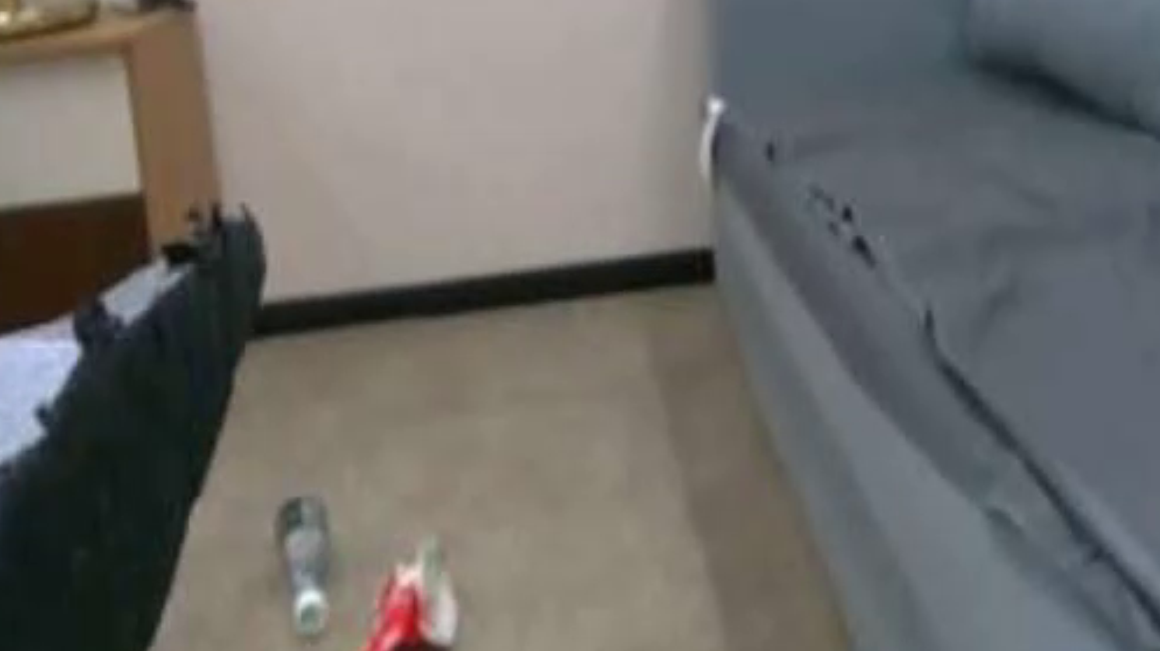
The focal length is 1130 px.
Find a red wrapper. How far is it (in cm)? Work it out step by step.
Pixel: (416, 619)
Edges: (375, 605), (454, 635)
Span in pixels = √((454 − 375)² + (635 − 605)²) = 85 px
Actual span ≈ 8.3 cm
Depth = focal length × actual span / span in pixels = 1130 × 8.3 / 85 = 110.3 cm
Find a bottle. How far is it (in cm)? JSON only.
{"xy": [306, 542], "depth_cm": 125.7}
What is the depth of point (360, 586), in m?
1.28
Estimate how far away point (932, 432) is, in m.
0.76
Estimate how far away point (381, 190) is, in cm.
193.2
